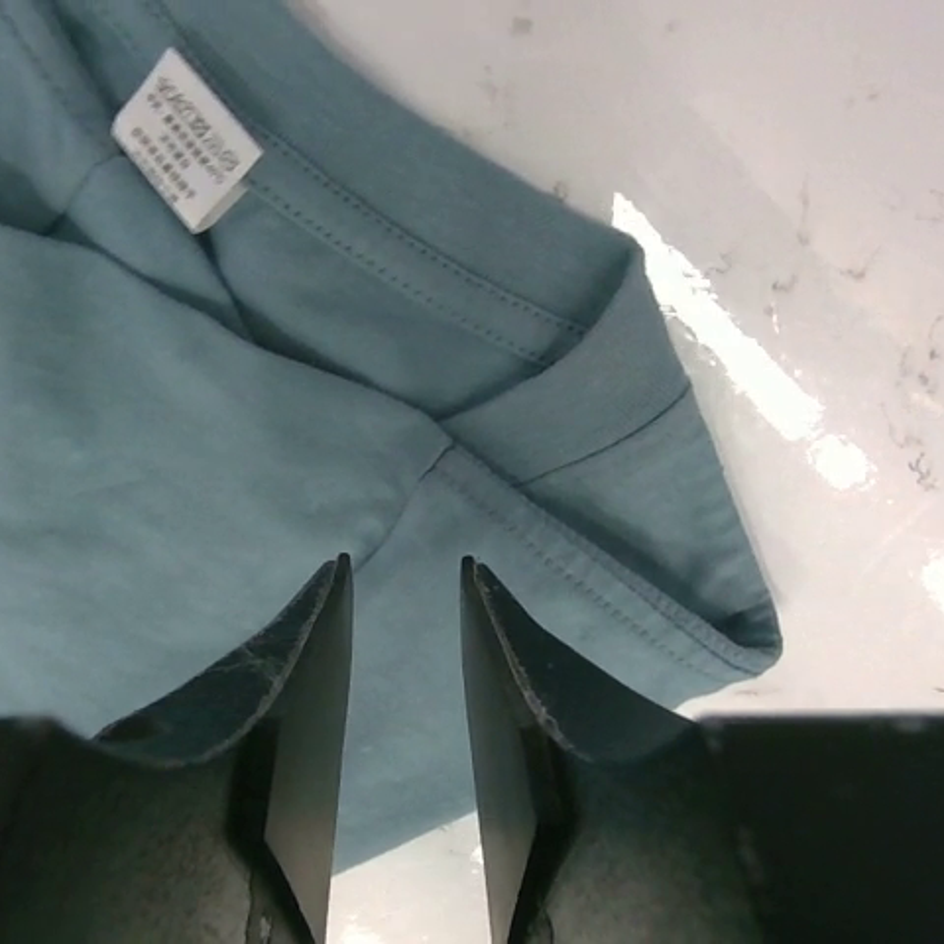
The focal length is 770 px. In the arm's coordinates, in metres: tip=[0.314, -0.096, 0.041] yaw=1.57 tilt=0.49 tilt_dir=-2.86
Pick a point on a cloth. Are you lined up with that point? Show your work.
Cloth: pixel (87, 427)
Where the gripper would land: (420, 525)
Error right in the picture ≈ -0.073 m
Error up in the picture ≈ 0.022 m
Picture right, in the arm's axes = (cos(yaw), sin(yaw)) = (cos(1.57), sin(1.57)) = (0.001, 1.000)
Picture up, in the arm's axes = (-sin(yaw), cos(yaw)) = (-1.000, 0.001)
Move = error right * picture right + error up * picture up = -0.073 * (0.001, 1.000) + 0.022 * (-1.000, 0.001) = (-0.022, -0.073) m
Target = tip + move = (0.314, -0.096) + (-0.022, -0.073) = (0.292, -0.169) m
Distance to move = sqrt((-0.022)^2 + (-0.073)^2) = 0.076 m
Lined up (within 0.02 m)? 0.076 >= 0.02, so no
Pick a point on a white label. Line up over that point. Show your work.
White label: pixel (177, 132)
Where the gripper would land: (420, 525)
Error right in the picture ≈ -0.043 m
Error up in the picture ≈ 0.081 m
Picture right, in the arm's axes = (cos(yaw), sin(yaw)) = (cos(1.57), sin(1.57)) = (0.001, 1.000)
Picture up, in the arm's axes = (-sin(yaw), cos(yaw)) = (-1.000, 0.001)
Move = error right * picture right + error up * picture up = -0.043 * (0.001, 1.000) + 0.081 * (-1.000, 0.001) = (-0.081, -0.043) m
Target = tip + move = (0.314, -0.096) + (-0.081, -0.043) = (0.233, -0.139) m
Distance to move = sqrt((-0.081)^2 + (-0.043)^2) = 0.092 m
Lined up to begin with (within 0.02 m)? 0.092 >= 0.02, so no
